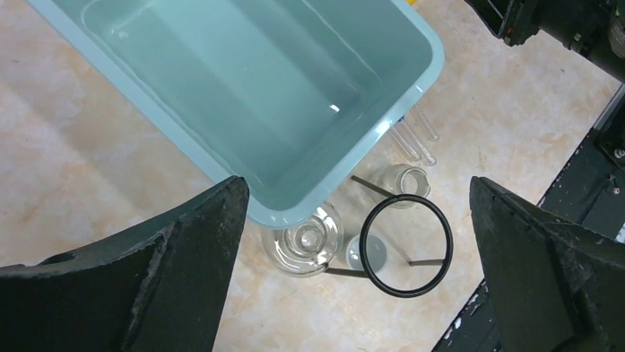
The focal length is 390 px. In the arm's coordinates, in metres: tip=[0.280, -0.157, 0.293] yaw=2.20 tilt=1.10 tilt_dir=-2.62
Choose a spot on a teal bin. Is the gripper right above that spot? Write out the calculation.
Teal bin: at (235, 19)
Where the gripper would land: (314, 204)
Gap right in the picture ≈ -0.081 m
Gap up in the picture ≈ 0.208 m
Picture right, in the arm's axes = (cos(yaw), sin(yaw)) = (cos(2.20), sin(2.20)) = (-0.589, 0.808)
Picture up, in the arm's axes = (-sin(yaw), cos(yaw)) = (-0.808, -0.589)
Move = gap right · picture right + gap up · picture up = -0.081 · (-0.589, 0.808) + 0.208 · (-0.808, -0.589) = (-0.120, -0.188) m
Goal = tip + move = (0.280, -0.157) + (-0.120, -0.188) = (0.160, -0.345) m
Distance to move = √((-0.120)² + (-0.188)²) = 0.223 m
Lined up (within 0.02 m)? 0.223 ≥ 0.02, so no
